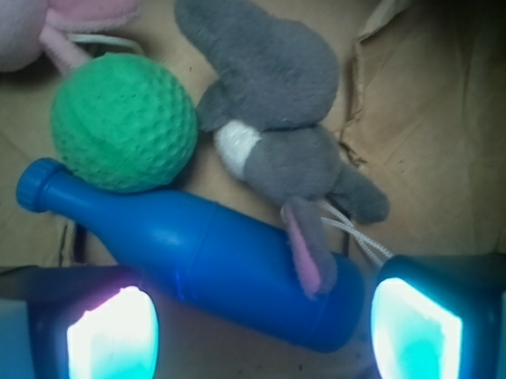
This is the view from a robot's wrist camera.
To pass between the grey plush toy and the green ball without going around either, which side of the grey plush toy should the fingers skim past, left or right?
Left

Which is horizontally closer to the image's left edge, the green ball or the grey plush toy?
The green ball

